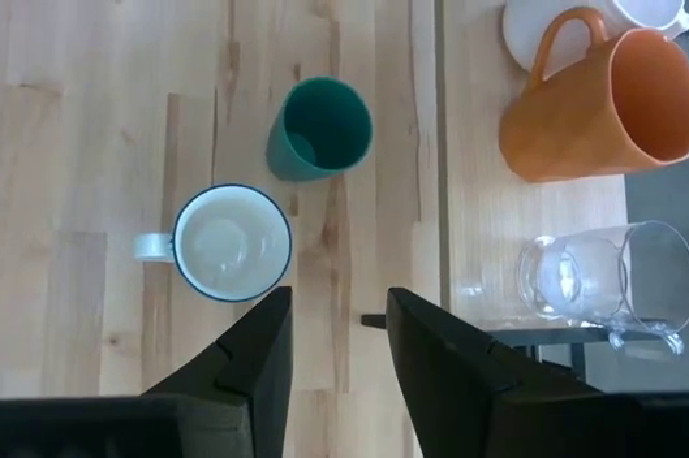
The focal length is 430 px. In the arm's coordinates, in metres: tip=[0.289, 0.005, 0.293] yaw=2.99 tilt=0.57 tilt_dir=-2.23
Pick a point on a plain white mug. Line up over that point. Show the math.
Plain white mug: at (227, 245)
Spot straight below the gripper: (238, 291)
Offset right in the picture ≈ 0.002 m
Offset up in the picture ≈ 0.041 m
Picture right, in the arm's axes = (cos(yaw), sin(yaw)) = (cos(2.99), sin(2.99)) = (-0.989, 0.151)
Picture up, in the arm's axes = (-sin(yaw), cos(yaw)) = (-0.151, -0.989)
Move = offset right × picture right + offset up × picture up = 0.002 × (-0.989, 0.151) + 0.041 × (-0.151, -0.989) = (-0.008, -0.040) m
Target = tip + move = (0.289, 0.005) + (-0.008, -0.040) = (0.281, -0.035) m
Length of the move = √((-0.008)² + (-0.040)²) = 0.041 m
Lined up to begin with (within 0.02 m)? 0.041 ≥ 0.02, so no
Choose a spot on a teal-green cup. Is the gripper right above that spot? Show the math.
Teal-green cup: at (322, 128)
Spot straight below the gripper: (238, 291)
Offset right in the picture ≈ 0.086 m
Offset up in the picture ≈ 0.155 m
Picture right, in the arm's axes = (cos(yaw), sin(yaw)) = (cos(2.99), sin(2.99)) = (-0.989, 0.151)
Picture up, in the arm's axes = (-sin(yaw), cos(yaw)) = (-0.151, -0.989)
Move = offset right × picture right + offset up × picture up = 0.086 × (-0.989, 0.151) + 0.155 × (-0.151, -0.989) = (-0.108, -0.140) m
Target = tip + move = (0.289, 0.005) + (-0.108, -0.140) = (0.181, -0.135) m
Length of the move = √((-0.108)² + (-0.140)²) = 0.177 m
Lined up (within 0.02 m)? 0.177 ≥ 0.02, so no
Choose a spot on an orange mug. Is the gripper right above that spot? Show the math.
Orange mug: at (601, 121)
Spot straight below the gripper: (238, 291)
Offset right in the picture ≈ 0.199 m
Offset up in the picture ≈ 0.103 m
Picture right, in the arm's axes = (cos(yaw), sin(yaw)) = (cos(2.99), sin(2.99)) = (-0.989, 0.151)
Picture up, in the arm's axes = (-sin(yaw), cos(yaw)) = (-0.151, -0.989)
Move = offset right × picture right + offset up × picture up = 0.199 × (-0.989, 0.151) + 0.103 × (-0.151, -0.989) = (-0.212, -0.072) m
Target = tip + move = (0.289, 0.005) + (-0.212, -0.072) = (0.077, -0.067) m
Length of the move = √((-0.212)² + (-0.072)²) = 0.224 m
Lined up (within 0.02 m)? 0.224 ≥ 0.02, so no
